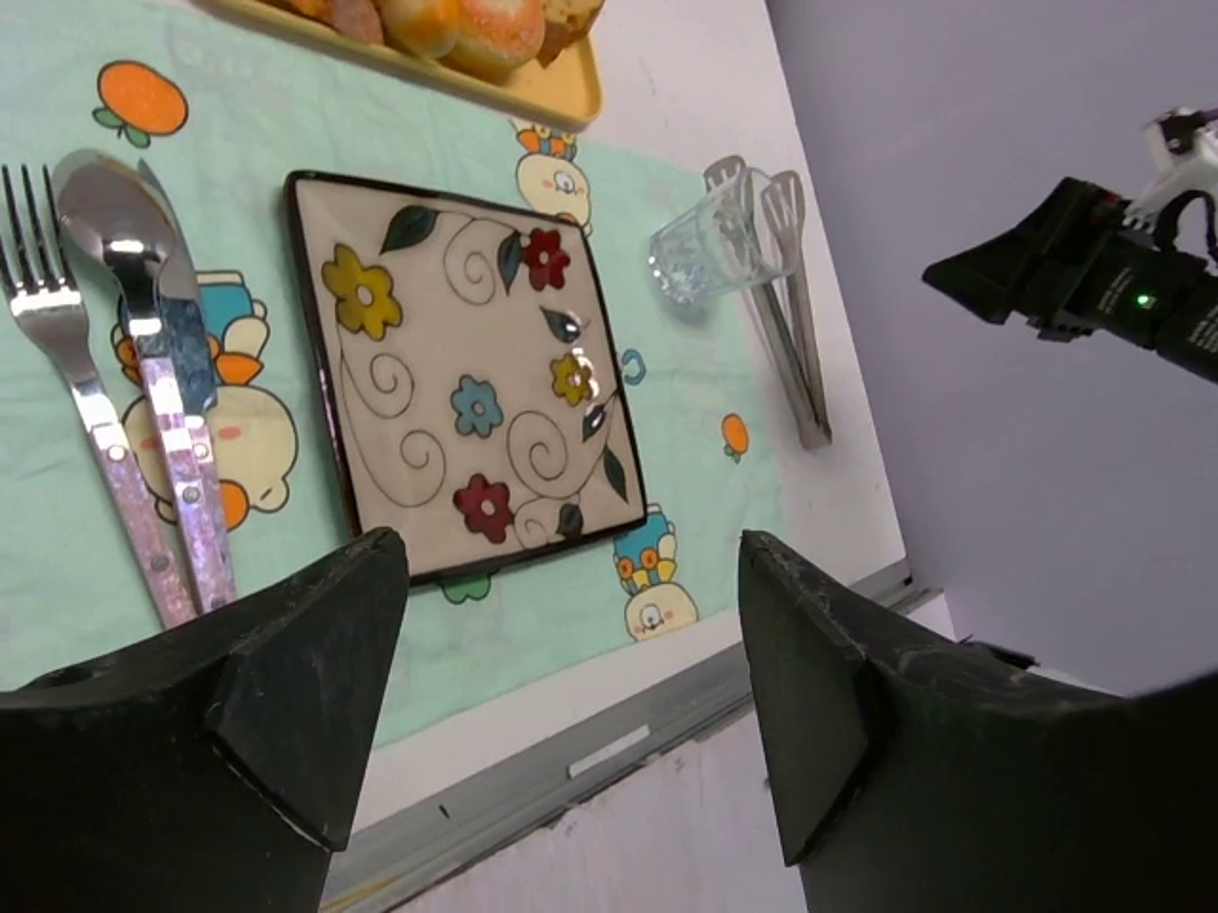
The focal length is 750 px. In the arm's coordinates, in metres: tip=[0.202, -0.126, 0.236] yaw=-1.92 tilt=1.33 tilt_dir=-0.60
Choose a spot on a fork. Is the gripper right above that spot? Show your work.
Fork: pixel (44, 295)
Spot straight below the gripper: (180, 634)
Offset right in the image ≈ -0.073 m
Offset up in the image ≈ 0.122 m
Image right, in the arm's axes = (cos(yaw), sin(yaw)) = (cos(-1.92), sin(-1.92)) = (-0.342, -0.940)
Image up, in the arm's axes = (-sin(yaw), cos(yaw)) = (0.940, -0.342)
Move = offset right × image right + offset up × image up = -0.073 × (-0.342, -0.940) + 0.122 × (0.940, -0.342) = (0.140, 0.027) m
Target = tip + move = (0.202, -0.126) + (0.140, 0.027) = (0.342, -0.099) m
Length of the move = √(0.140² + 0.027²) = 0.143 m
Lined up (within 0.02 m)? 0.143 ≥ 0.02, so no
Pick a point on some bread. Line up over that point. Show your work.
Bread: pixel (501, 33)
Spot straight below the gripper: (180, 634)
Offset right in the image ≈ 0.101 m
Offset up in the image ≈ 0.368 m
Image right, in the arm's axes = (cos(yaw), sin(yaw)) = (cos(-1.92), sin(-1.92)) = (-0.342, -0.940)
Image up, in the arm's axes = (-sin(yaw), cos(yaw)) = (0.940, -0.342)
Move = offset right × image right + offset up × image up = 0.101 × (-0.342, -0.940) + 0.368 × (0.940, -0.342) = (0.311, -0.221) m
Target = tip + move = (0.202, -0.126) + (0.311, -0.221) = (0.513, -0.347) m
Length of the move = √(0.311² + (-0.221)²) = 0.382 m
Lined up before the move (within 0.02 m)? 0.382 ≥ 0.02, so no
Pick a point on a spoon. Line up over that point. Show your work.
Spoon: pixel (111, 217)
Spot straight below the gripper: (180, 634)
Offset right in the image ≈ -0.060 m
Offset up in the image ≈ 0.163 m
Image right, in the arm's axes = (cos(yaw), sin(yaw)) = (cos(-1.92), sin(-1.92)) = (-0.342, -0.940)
Image up, in the arm's axes = (-sin(yaw), cos(yaw)) = (0.940, -0.342)
Move = offset right × image right + offset up × image up = -0.060 × (-0.342, -0.940) + 0.163 × (0.940, -0.342) = (0.174, 0.001) m
Target = tip + move = (0.202, -0.126) + (0.174, 0.001) = (0.376, -0.125) m
Length of the move = √(0.174² + 0.001²) = 0.174 m
Lined up before the move (within 0.02 m)? 0.174 ≥ 0.02, so no
